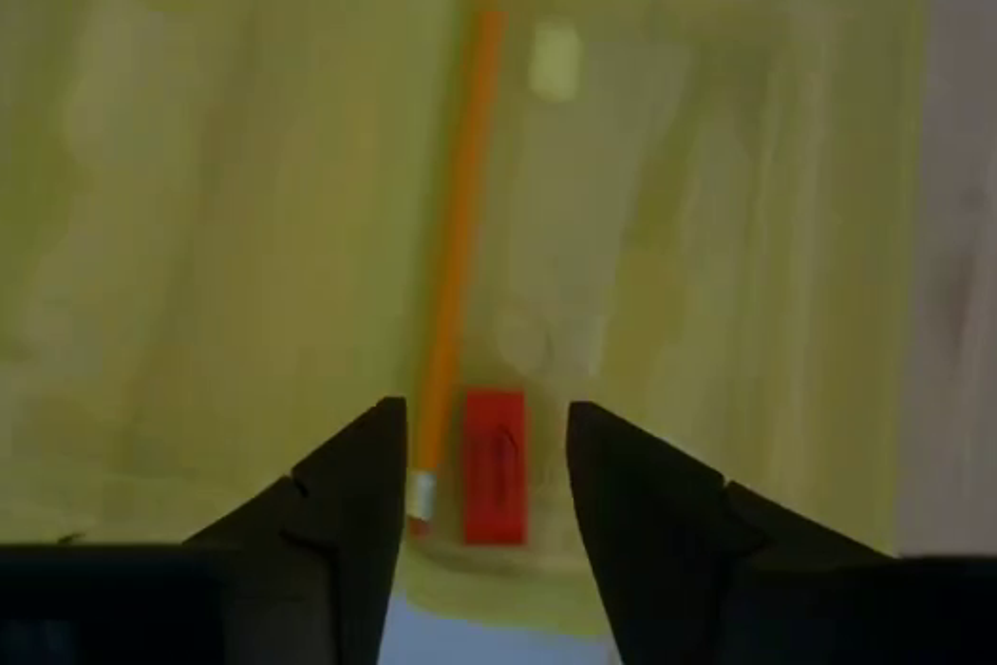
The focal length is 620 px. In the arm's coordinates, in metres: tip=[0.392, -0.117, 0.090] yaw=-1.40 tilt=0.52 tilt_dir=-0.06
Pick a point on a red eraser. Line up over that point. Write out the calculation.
Red eraser: pixel (492, 468)
Going straight down, the gripper lands at: (440, 432)
Gap right in the picture: about 0.016 m
Gap up in the picture: about -0.011 m
Picture right, in the arm's axes = (cos(yaw), sin(yaw)) = (cos(-1.40), sin(-1.40)) = (0.170, -0.985)
Picture up, in the arm's axes = (-sin(yaw), cos(yaw)) = (0.985, 0.170)
Move = gap right * picture right + gap up * picture up = 0.016 * (0.170, -0.985) + (-0.011) * (0.985, 0.170) = (-0.008, -0.018) m
New position = tip + move = (0.392, -0.117) + (-0.008, -0.018) = (0.384, -0.135) m
Distance to move = sqrt((-0.008)^2 + (-0.018)^2) = 0.01970 m
Lined up already (within 0.02 m)? 0.01970 < 0.02, so yes
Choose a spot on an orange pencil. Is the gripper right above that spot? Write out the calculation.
Orange pencil: pixel (451, 266)
Going straight down, the gripper lands at: (440, 432)
Gap right in the picture: about 0.003 m
Gap up in the picture: about 0.053 m
Picture right, in the arm's axes = (cos(yaw), sin(yaw)) = (cos(-1.40), sin(-1.40)) = (0.170, -0.985)
Picture up, in the arm's axes = (-sin(yaw), cos(yaw)) = (0.985, 0.170)
Move = gap right * picture right + gap up * picture up = 0.003 * (0.170, -0.985) + 0.053 * (0.985, 0.170) = (0.053, 0.006) m
New position = tip + move = (0.392, -0.117) + (0.053, 0.006) = (0.445, -0.111) m
Distance to move = sqrt(0.053^2 + 0.006^2) = 0.053 m
Lined up (within 0.02 m)? 0.053 >= 0.02, so no
